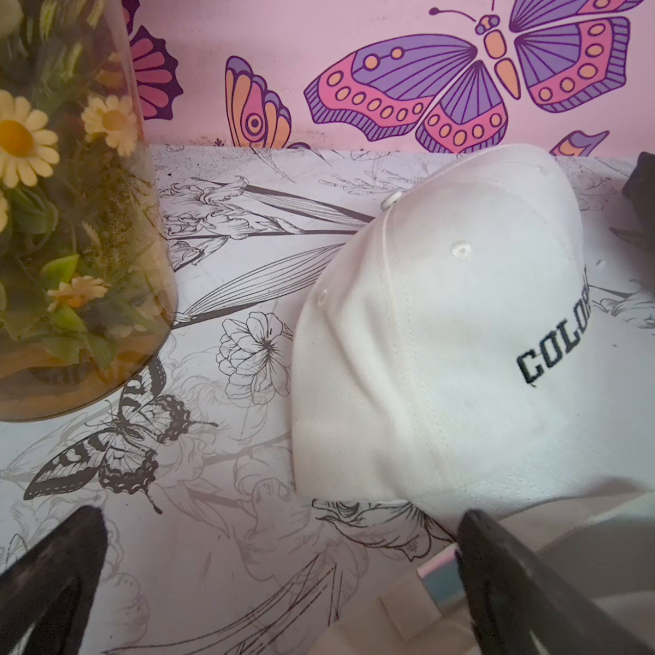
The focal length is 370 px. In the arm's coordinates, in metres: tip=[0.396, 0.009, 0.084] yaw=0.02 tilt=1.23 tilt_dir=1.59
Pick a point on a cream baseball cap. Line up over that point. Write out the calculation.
Cream baseball cap: pixel (476, 392)
Going straight down, the gripper lands at: (283, 588)
Gap right in the picture ≈ 0.080 m
Gap up in the picture ≈ 0.055 m
Picture right, in the arm's axes = (cos(yaw), sin(yaw)) = (cos(0.02), sin(0.02)) = (1.000, 0.020)
Picture up, in the arm's axes = (-sin(yaw), cos(yaw)) = (-0.020, 1.000)
Move = gap right · picture right + gap up · picture up = 0.080 · (1.000, 0.020) + 0.055 · (-0.020, 1.000) = (0.079, 0.057) m
Goal = tip + move = (0.396, 0.009) + (0.079, 0.057) = (0.475, 0.066) m
Distance to move = √(0.079² + 0.057²) = 0.097 m
Lined up before the move (within 0.02 m)? 0.097 ≥ 0.02, so no
